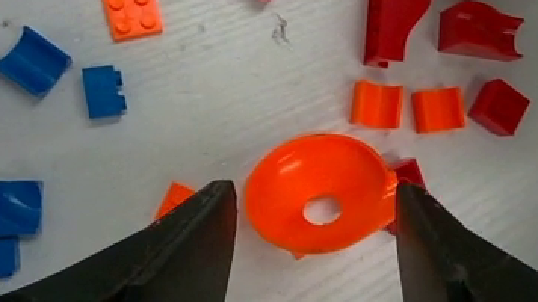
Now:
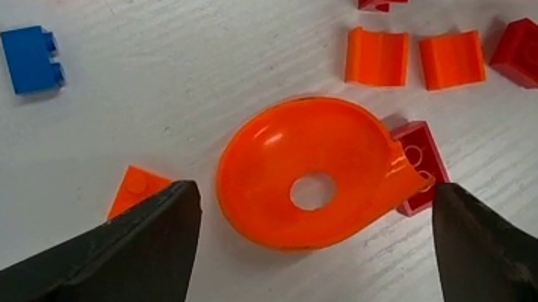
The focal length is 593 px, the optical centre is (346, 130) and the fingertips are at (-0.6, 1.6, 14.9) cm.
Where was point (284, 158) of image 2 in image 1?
[300, 182]
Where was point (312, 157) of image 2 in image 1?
[322, 182]
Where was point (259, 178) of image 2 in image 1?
[279, 197]
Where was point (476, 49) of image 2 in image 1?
[458, 101]
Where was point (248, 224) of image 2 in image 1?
[271, 234]
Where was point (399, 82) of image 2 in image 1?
[395, 125]
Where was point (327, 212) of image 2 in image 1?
[333, 227]
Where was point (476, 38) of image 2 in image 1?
[458, 93]
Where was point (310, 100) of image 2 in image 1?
[322, 136]
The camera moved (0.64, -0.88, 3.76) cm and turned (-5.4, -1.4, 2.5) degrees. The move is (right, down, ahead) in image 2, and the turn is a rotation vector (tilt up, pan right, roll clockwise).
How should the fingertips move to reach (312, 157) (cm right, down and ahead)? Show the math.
In image 1: (322, 182)
Lens distortion: small
With the camera's turn undone = (322, 182) rotated by (5.4, 1.4, -2.5) degrees = (338, 127)
Shift in y = 127 - 157 = -30 px
Pixels from centre = 127 - 130 = -3 px
Depth = (focal length * move down - pixels from centre * move ahead) / shift = (593 * (-0.88) - (-3) * 3.76) / (-30) = (-521.84 - (-11.28)) / (-30) = -510.56 / (-30) = 17.0 cm
Right of the camera = (x - centre x) * depth / focal length = (312 - 346) * 17.0 / 593 = -1.0 cm
Down from the camera = (y - centre y) * depth / focal length = (157 - 130) * 17.0 / 593 = 0.8 cm
Offset = (right, down, depth) - fingertips = (-1.0, 0.8, 17.0) - (-0.6, 1.6, 14.9) = (-0.4, -0.8, 2.1) cm
Is that point where the fingertips would close? no
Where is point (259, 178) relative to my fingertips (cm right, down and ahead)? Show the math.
In image 1: (279, 197)
Lens distortion: small
With the camera's turn undone = (279, 197) rotated by (5.4, 1.4, -2.5) degrees = (296, 143)
Shift in x = 296 - 259 = 37 px
Pixels from centre = 296 - 346 = -50 px
Depth = (focal length * move right - pixels from centre * move ahead) / shift = (593 * 0.64 - (-50) * 3.76) / 37 = (379.52 - (-188)) / 37 = 567.52 / 37 = 15.3 cm
Right of the camera = (x - centre x) * depth / focal length = (259 - 346) * 15.3 / 593 = -2.2 cm
Down from the camera = (y - centre y) * depth / focal length = (178 - 130) * 15.3 / 593 = 1.2 cm
Offset = (right, down, depth) - fingertips = (-2.2, 1.2, 15.3) - (-0.6, 1.6, 14.9) = (-1.6, -0.4, 0.4) cm
Is that point where the fingertips would close? maybe
